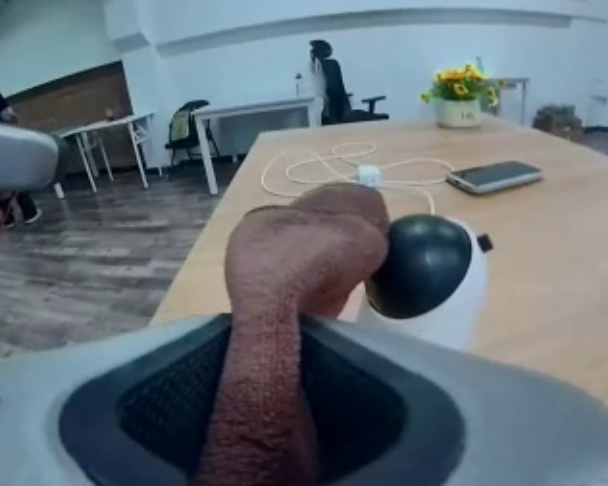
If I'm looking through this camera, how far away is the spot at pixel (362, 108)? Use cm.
The depth is 270.1 cm.
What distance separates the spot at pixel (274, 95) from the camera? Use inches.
94.6 in or so.
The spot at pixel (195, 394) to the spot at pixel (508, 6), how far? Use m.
approx 3.801 m
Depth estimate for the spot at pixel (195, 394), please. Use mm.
86 mm.
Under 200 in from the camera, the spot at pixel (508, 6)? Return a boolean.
True
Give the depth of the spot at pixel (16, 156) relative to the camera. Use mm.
The depth is 83 mm.
